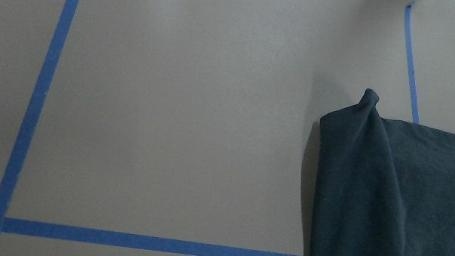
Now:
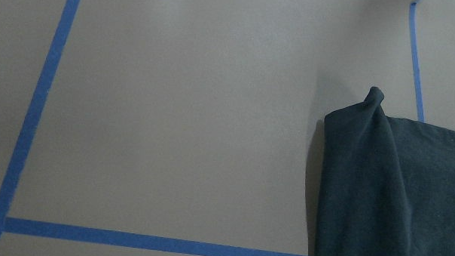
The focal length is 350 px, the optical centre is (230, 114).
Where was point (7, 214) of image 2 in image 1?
[5, 215]
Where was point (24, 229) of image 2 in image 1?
[22, 229]
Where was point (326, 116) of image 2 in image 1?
[322, 118]
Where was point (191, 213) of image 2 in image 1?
[188, 213]
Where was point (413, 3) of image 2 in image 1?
[409, 6]
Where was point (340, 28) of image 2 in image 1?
[335, 30]
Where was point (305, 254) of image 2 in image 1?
[300, 254]
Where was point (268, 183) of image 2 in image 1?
[264, 183]
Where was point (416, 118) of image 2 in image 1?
[411, 119]
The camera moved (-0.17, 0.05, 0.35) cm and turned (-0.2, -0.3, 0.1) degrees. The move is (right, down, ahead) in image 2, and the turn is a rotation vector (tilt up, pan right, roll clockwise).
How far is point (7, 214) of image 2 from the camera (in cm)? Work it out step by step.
In image 1: (5, 215)
Lens distortion: small
Without the rotation = (5, 215) rotated by (0.2, 0.3, -0.1) degrees = (8, 214)
Parallax in x = 8 - 7 = 1 px, too small to triangulate
Depth by eye ≈ 24.1 cm
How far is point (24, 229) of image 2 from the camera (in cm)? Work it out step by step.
In image 1: (22, 229)
Lens distortion: small
Without the rotation = (22, 229) rotated by (0.2, 0.3, -0.1) degrees = (25, 228)
Parallax in x = 25 - 24 = 1 px, too small to triangulate
Depth by eye ≈ 24.2 cm
